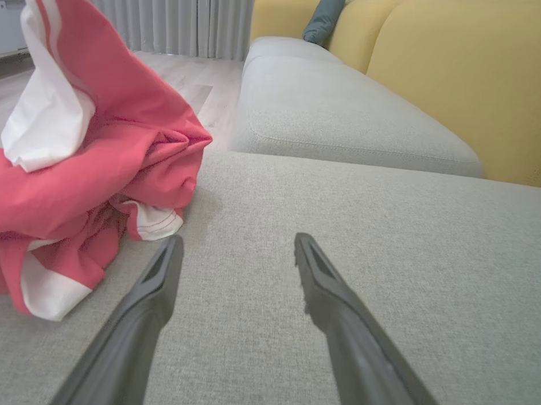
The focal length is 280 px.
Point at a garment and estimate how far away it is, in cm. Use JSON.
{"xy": [28, 225], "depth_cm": 15.5}
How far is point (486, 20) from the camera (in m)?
0.70
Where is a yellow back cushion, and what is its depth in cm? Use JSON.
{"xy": [493, 62], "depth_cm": 65.0}
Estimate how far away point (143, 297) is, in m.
0.08
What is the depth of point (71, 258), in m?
0.19
